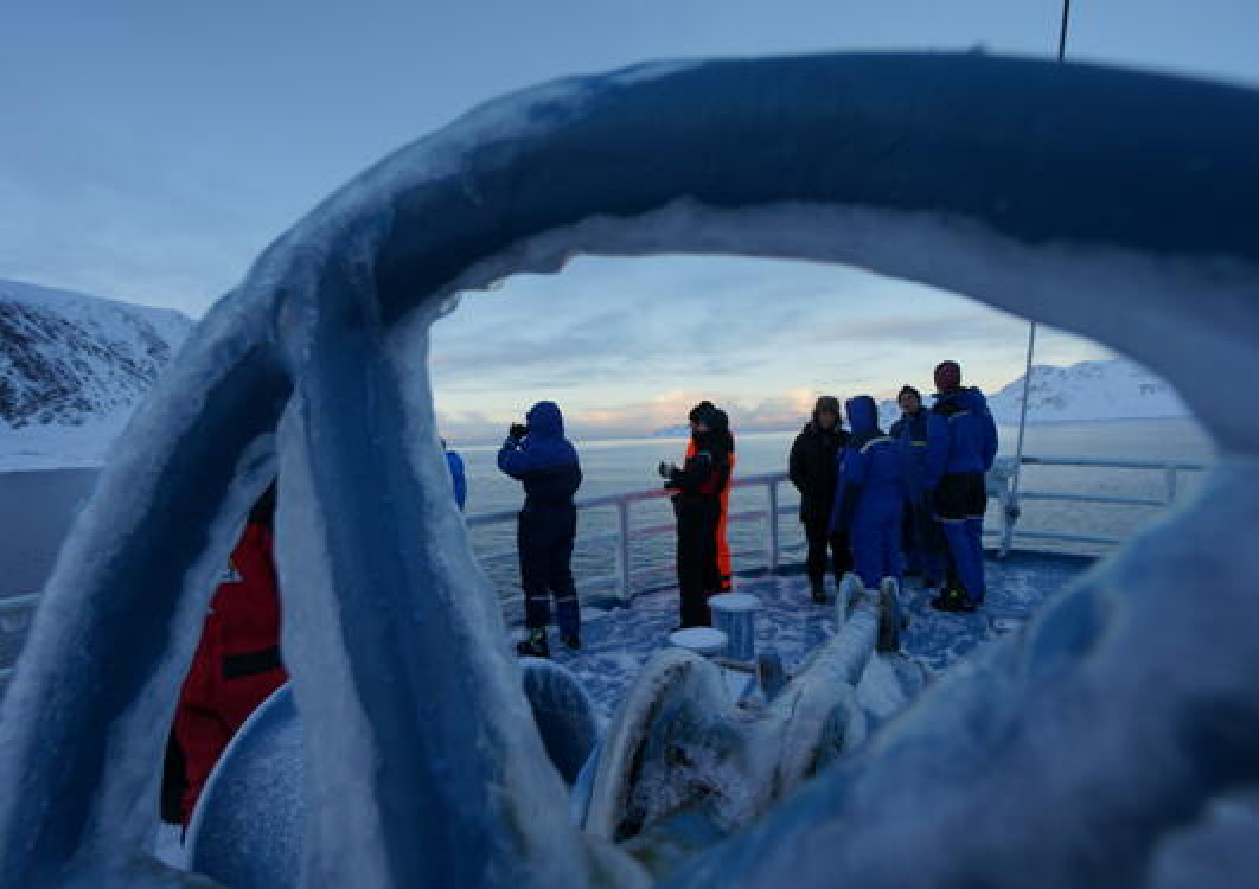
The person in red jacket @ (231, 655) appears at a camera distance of 2.77 m.
